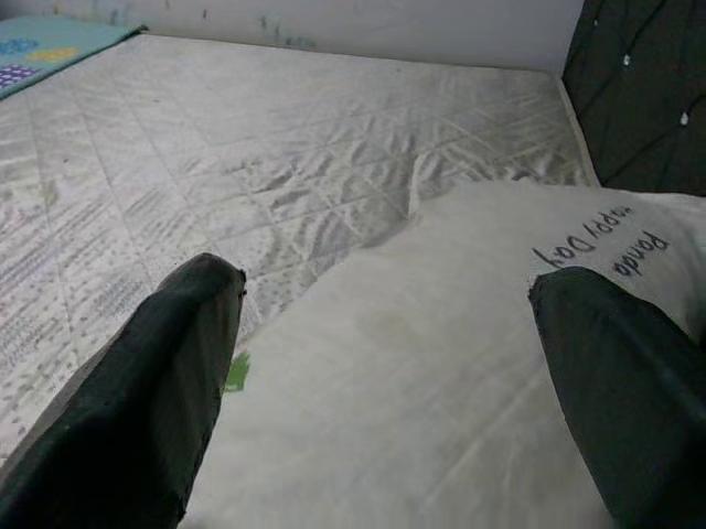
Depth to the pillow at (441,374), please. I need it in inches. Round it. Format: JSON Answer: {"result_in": 11}
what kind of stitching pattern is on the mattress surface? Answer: quilted diamond pattern
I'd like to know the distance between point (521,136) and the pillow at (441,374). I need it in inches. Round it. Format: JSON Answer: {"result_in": 29}
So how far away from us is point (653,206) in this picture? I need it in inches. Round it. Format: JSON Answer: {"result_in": 18}
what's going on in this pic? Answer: A dark two-fingered gripper is over a white pillow on a bed, with a dark panel on the right and a pale wall behind.
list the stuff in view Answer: pillow, mattress, gripper fingers, headboard, wall, teal fabric
